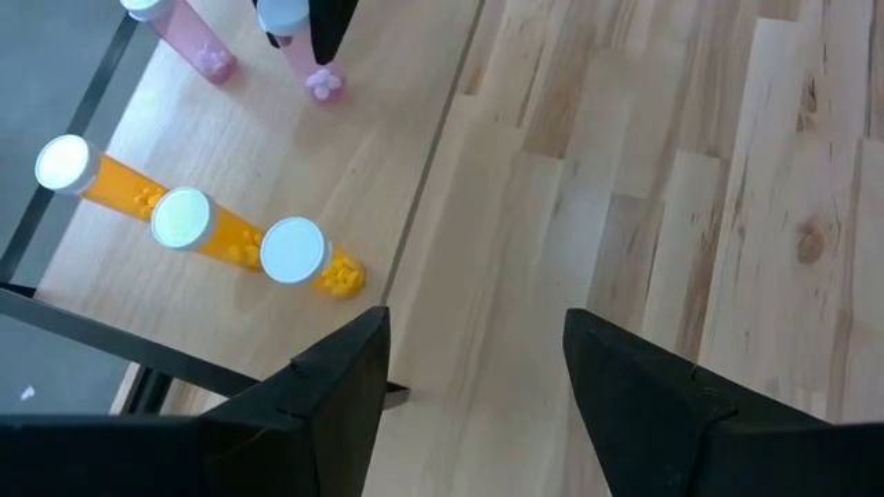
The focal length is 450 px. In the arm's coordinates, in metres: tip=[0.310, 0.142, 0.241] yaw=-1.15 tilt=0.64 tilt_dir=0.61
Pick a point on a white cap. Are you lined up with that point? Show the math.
White cap: at (69, 159)
Spot straight below the gripper: (506, 366)
Offset right in the image ≈ -0.184 m
Offset up in the image ≈ 0.083 m
Image right, in the arm's axes = (cos(yaw), sin(yaw)) = (cos(-1.15), sin(-1.15)) = (0.408, -0.913)
Image up, in the arm's axes = (-sin(yaw), cos(yaw)) = (0.913, 0.408)
Move = offset right · image right + offset up · image up = -0.184 · (0.408, -0.913) + 0.083 · (0.913, 0.408) = (0.001, 0.202) m
Target = tip + move = (0.310, 0.142) + (0.001, 0.202) = (0.311, 0.344) m
Distance to move = √(0.001² + 0.202²) = 0.202 m
Lined up (within 0.02 m)? 0.202 ≥ 0.02, so no
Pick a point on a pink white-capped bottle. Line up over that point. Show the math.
Pink white-capped bottle: at (281, 26)
Spot straight below the gripper: (506, 366)
Offset right in the image ≈ -0.092 m
Offset up in the image ≈ 0.144 m
Image right, in the arm's axes = (cos(yaw), sin(yaw)) = (cos(-1.15), sin(-1.15)) = (0.408, -0.913)
Image up, in the arm's axes = (-sin(yaw), cos(yaw)) = (0.913, 0.408)
Move = offset right · image right + offset up · image up = -0.092 · (0.408, -0.913) + 0.144 · (0.913, 0.408) = (0.094, 0.143) m
Target = tip + move = (0.310, 0.142) + (0.094, 0.143) = (0.404, 0.285) m
Distance to move = √(0.094² + 0.143²) = 0.171 m
Already lined up (within 0.02 m)? 0.171 ≥ 0.02, so no
